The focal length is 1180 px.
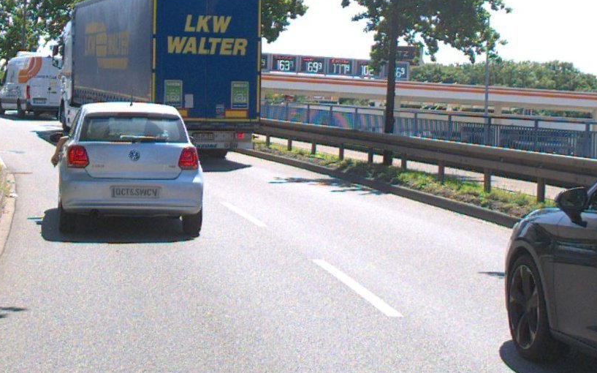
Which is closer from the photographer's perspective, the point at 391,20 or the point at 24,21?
the point at 391,20

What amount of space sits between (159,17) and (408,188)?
8231 millimetres

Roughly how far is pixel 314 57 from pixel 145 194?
2233 inches

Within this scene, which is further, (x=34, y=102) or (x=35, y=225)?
(x=34, y=102)

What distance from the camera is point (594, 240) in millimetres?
6669

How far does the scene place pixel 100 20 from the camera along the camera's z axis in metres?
33.3

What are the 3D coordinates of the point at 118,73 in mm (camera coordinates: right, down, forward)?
(-4684, -2793, 30428)

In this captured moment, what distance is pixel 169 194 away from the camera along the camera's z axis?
12.9 m

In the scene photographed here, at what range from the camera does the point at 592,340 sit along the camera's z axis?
680 centimetres

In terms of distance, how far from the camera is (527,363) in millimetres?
7407

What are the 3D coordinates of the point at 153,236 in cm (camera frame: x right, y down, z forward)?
(-163, 53, 1322)

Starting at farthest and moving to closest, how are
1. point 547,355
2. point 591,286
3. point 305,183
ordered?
point 305,183
point 547,355
point 591,286

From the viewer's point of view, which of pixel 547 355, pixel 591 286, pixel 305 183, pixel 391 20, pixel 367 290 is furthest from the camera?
pixel 391 20

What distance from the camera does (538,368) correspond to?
23.6 feet

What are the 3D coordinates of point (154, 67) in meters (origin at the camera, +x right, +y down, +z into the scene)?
(-3.14, -2.46, 25.50)

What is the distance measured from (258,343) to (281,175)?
1591cm

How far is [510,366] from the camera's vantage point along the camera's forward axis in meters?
7.33

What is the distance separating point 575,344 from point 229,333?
2196 millimetres

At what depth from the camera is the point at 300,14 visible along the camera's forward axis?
37.1 metres

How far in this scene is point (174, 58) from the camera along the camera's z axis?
26.0 m

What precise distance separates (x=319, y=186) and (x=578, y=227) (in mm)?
13980

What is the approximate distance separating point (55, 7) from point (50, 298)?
5313 cm
